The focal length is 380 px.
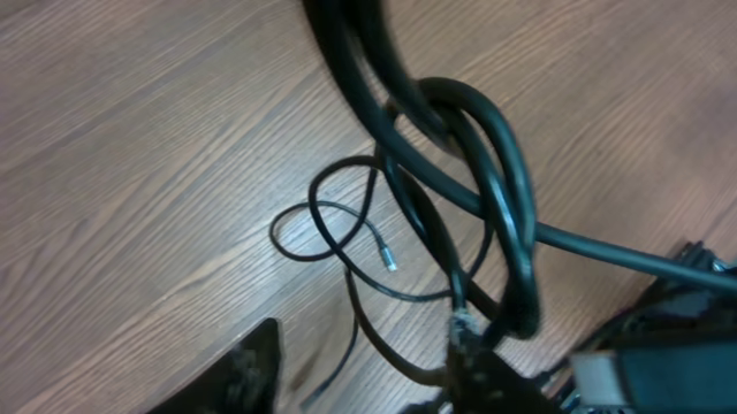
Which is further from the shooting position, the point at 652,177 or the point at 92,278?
the point at 652,177

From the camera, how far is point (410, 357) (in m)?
0.41

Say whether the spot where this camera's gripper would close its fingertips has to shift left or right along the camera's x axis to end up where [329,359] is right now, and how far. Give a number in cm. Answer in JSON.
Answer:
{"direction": "left", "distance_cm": 4.2}

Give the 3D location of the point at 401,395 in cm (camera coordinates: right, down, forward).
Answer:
(3.5, 20.4, 40.5)

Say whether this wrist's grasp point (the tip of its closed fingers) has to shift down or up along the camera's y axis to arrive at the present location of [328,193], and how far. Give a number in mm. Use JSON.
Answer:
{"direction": "up", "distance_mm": 50}

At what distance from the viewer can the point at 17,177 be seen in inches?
15.70

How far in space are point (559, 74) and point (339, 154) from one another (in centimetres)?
33.3

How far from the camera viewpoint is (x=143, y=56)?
44.5 cm

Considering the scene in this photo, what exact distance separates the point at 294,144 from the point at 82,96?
247 millimetres

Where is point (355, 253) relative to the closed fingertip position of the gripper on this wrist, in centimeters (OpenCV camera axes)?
(-1.5, 1.9, 33.5)

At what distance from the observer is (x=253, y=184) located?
43.1cm

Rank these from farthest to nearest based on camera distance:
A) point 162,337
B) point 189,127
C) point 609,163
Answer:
1. point 609,163
2. point 189,127
3. point 162,337

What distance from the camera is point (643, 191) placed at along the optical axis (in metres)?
0.50

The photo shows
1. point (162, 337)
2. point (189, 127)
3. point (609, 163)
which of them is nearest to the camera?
point (162, 337)

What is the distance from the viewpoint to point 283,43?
473mm

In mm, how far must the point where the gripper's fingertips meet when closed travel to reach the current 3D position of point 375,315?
335

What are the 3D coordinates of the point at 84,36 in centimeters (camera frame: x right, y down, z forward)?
(-33.9, -20.4, 44.1)

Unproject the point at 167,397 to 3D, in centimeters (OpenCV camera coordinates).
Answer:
(-20.4, 19.2, 37.5)

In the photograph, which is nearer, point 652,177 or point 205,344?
point 205,344

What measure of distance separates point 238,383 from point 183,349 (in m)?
0.38

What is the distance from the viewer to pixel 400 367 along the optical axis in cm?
41.0

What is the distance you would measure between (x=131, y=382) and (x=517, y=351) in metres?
0.42

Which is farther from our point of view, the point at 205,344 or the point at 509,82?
the point at 509,82

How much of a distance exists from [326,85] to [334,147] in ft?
0.27

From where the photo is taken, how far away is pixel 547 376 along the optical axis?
0.43 m

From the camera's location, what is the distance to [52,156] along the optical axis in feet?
1.34

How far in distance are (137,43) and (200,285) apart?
0.996 feet
